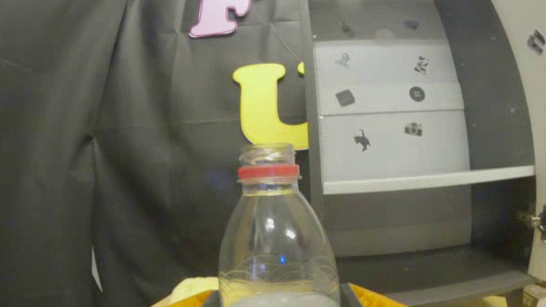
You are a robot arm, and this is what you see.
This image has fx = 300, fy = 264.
I'd like the distance from the camera to the point at (180, 72).
a) 959 mm
b) 1756 mm
a
I'd like the distance from the camera to the point at (44, 100).
a) 2040 mm
b) 1209 mm
c) 717 mm
d) 3440 mm
c
I'd like the distance from the camera to the point at (184, 30).
a) 710 mm
b) 1003 mm
b
I'd like the distance from the camera to the point at (180, 32).
a) 275 mm
b) 1003 mm
c) 525 mm
b
I'd like the distance from the camera to the point at (356, 38).
a) 706 mm
b) 102 mm
c) 194 mm
d) 370 mm
a
I'd like the distance from the camera to the point at (167, 89).
a) 407 mm
b) 266 mm
c) 624 mm
d) 956 mm
d
What's the distance to the point at (401, 115) from the camera position?
a) 662 mm
b) 1078 mm
a
